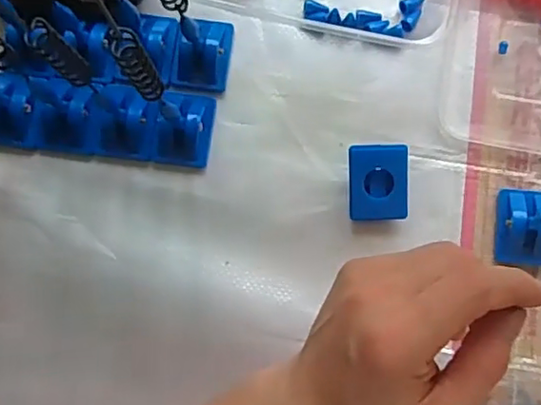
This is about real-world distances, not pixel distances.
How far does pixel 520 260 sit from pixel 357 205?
10.1 centimetres

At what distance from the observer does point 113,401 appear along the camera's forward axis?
33.6cm

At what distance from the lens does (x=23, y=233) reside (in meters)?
0.36

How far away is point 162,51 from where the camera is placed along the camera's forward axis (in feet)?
1.20

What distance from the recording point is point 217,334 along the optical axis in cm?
34.2

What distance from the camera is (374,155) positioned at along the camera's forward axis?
0.34 meters

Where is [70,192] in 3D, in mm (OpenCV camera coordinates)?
(-121, -6, 367)

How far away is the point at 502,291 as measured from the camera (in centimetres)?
23.6

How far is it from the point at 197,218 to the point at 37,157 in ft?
0.35

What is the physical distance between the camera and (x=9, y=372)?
0.35m

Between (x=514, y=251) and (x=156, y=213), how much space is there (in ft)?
0.70

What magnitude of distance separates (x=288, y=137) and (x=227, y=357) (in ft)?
0.44

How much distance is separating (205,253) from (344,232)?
8.4 centimetres

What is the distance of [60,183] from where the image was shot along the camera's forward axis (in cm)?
36.8

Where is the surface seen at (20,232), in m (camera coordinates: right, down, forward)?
(-0.149, 0.018, 0.364)

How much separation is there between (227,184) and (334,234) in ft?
0.23

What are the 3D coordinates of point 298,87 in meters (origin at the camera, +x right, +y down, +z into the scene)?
(0.018, -0.072, 0.368)

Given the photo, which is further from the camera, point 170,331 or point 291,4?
point 291,4

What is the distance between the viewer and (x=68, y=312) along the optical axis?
0.35 meters

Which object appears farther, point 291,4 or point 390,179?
point 291,4
